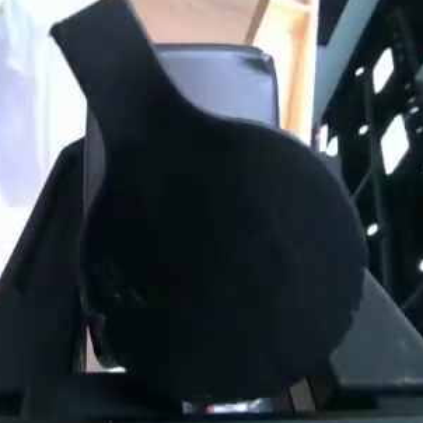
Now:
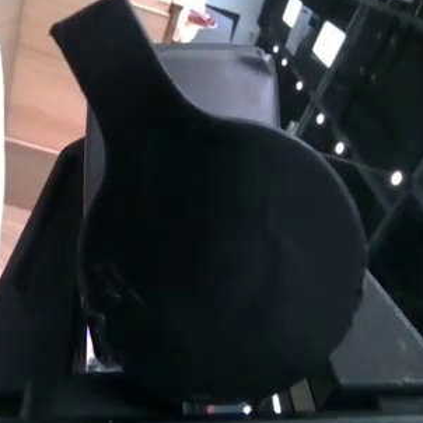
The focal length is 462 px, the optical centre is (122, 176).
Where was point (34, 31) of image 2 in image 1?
out of view
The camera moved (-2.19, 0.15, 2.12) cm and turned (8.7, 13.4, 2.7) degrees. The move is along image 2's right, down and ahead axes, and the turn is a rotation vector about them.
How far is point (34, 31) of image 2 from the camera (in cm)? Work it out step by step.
In image 1: out of view, so can't triangulate
Depth by eye ≈ 78.9 cm
